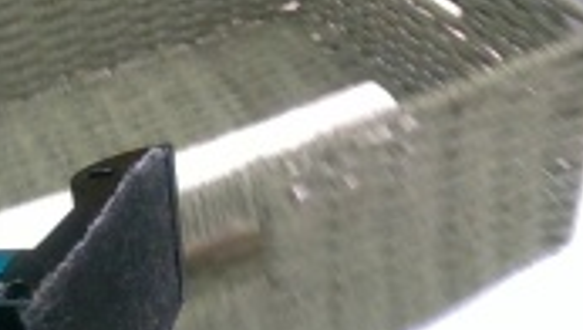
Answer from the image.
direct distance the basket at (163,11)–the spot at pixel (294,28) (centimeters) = 8.6
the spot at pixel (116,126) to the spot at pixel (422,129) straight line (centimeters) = 23.4
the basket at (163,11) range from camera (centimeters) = 46.2
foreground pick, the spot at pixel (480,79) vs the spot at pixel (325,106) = spot at pixel (480,79)
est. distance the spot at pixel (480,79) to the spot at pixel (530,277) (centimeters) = 12.6
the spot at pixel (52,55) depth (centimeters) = 44.3
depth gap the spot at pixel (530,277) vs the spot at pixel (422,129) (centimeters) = 8.7
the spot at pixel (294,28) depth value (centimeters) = 49.2
